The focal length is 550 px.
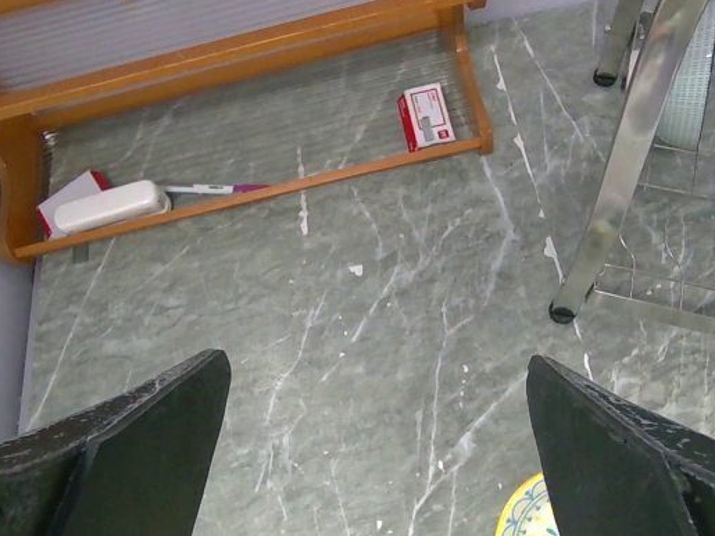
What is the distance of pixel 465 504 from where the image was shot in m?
0.416

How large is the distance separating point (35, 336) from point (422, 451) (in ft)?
1.283

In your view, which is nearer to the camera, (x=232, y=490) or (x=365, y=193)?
(x=232, y=490)

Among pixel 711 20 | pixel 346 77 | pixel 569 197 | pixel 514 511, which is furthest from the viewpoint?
pixel 346 77

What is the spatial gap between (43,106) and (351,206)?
0.898ft

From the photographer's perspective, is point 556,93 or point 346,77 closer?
point 556,93

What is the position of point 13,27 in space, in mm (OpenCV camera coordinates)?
(-319, -223, 527)

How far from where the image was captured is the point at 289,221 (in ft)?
1.789

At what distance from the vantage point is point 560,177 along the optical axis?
1.705ft

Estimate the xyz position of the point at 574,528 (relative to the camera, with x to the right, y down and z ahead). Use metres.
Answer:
(0.046, 0.055, 0.110)

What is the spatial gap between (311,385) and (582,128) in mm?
364

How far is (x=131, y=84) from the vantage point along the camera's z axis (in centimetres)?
44.6

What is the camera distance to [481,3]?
42.3 centimetres

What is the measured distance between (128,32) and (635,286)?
52.3 cm

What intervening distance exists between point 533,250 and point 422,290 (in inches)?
4.27

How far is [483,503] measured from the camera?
414 millimetres

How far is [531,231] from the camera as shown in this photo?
0.502 m

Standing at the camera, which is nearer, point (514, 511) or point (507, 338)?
point (514, 511)

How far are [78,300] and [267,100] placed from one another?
0.286 meters

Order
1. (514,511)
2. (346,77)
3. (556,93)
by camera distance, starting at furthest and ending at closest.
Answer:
(346,77) > (556,93) > (514,511)

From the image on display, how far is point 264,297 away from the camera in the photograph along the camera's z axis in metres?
0.516

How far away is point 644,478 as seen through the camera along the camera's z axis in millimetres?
83

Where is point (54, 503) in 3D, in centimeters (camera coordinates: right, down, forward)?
(-3.9, 3.0, 6.9)
